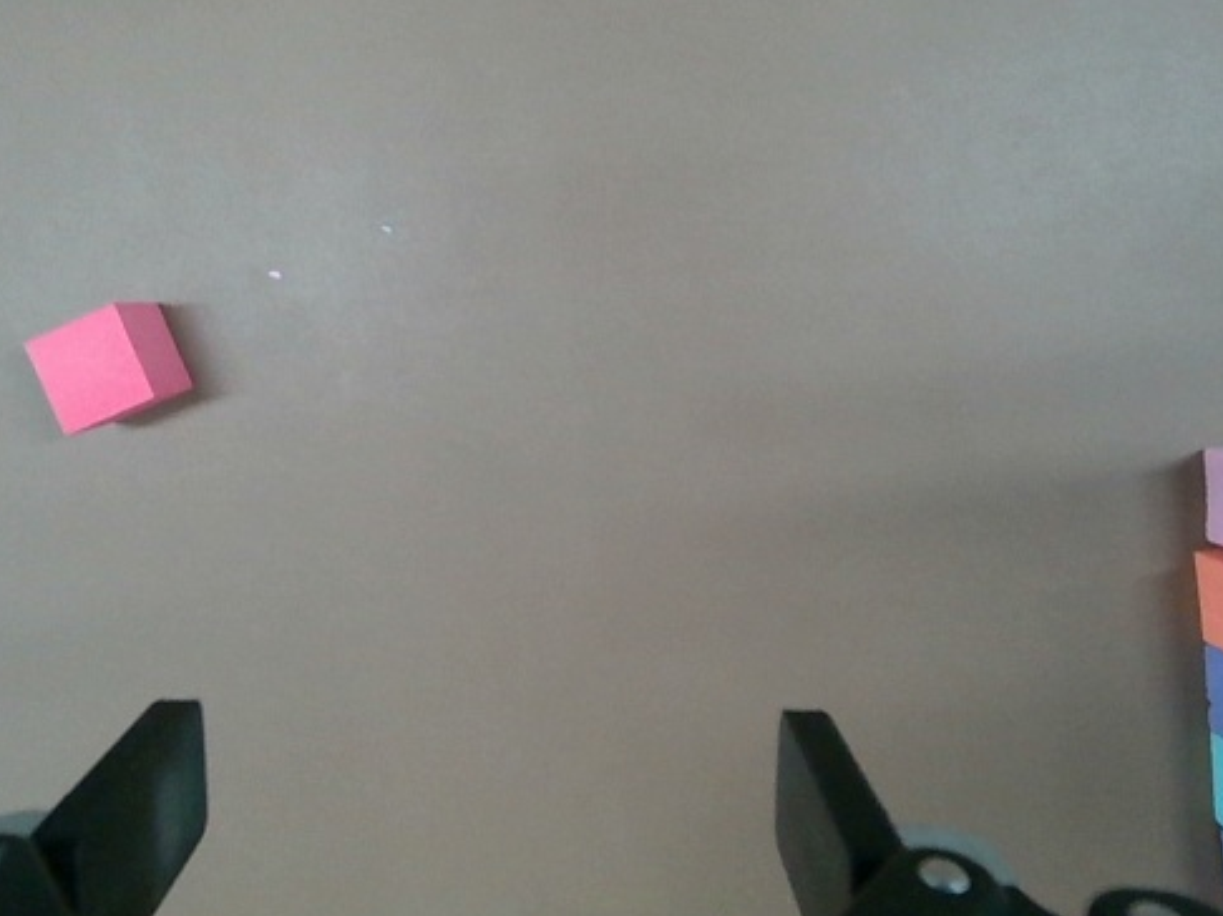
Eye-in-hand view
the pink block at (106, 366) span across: 7.7 centimeters
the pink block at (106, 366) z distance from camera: 57.3 centimeters
